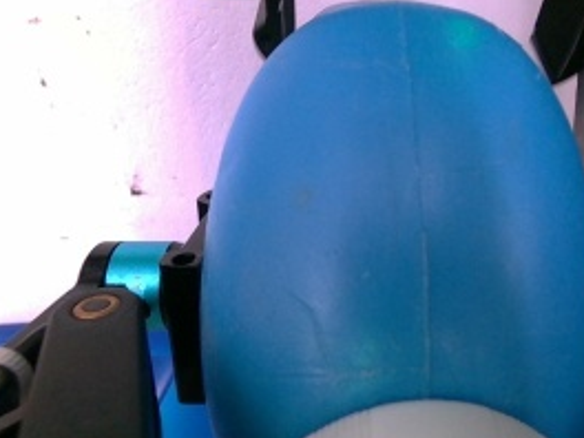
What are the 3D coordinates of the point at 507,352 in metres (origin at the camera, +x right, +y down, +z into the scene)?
(0.028, 0.017, 0.060)

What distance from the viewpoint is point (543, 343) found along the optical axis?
61 mm

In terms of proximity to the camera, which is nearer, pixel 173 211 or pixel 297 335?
pixel 297 335

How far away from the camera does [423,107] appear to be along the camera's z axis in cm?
6.8

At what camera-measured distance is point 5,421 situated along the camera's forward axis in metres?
0.068

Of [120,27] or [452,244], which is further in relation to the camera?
[120,27]

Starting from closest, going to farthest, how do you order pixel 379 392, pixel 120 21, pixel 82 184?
pixel 379 392 → pixel 120 21 → pixel 82 184

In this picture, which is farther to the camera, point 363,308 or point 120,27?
point 120,27

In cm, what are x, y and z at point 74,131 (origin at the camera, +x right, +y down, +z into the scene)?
(-12.3, -5.0, 28.2)

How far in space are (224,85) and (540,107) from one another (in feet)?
0.708

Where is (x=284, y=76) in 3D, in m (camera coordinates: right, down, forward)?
(-0.001, -0.023, 0.076)

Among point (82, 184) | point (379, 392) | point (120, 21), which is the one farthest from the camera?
point (82, 184)

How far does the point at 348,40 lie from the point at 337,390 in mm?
52

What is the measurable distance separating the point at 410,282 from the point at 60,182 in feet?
0.913

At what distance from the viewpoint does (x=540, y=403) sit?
0.197ft

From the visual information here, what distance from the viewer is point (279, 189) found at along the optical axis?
0.226ft

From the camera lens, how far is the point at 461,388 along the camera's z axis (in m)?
0.059

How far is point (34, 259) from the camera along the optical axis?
1.036 ft

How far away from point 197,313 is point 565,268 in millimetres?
59

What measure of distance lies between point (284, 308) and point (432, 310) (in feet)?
0.064

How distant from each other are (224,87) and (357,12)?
19.7 centimetres

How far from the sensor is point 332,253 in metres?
0.064

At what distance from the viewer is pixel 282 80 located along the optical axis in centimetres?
7.6
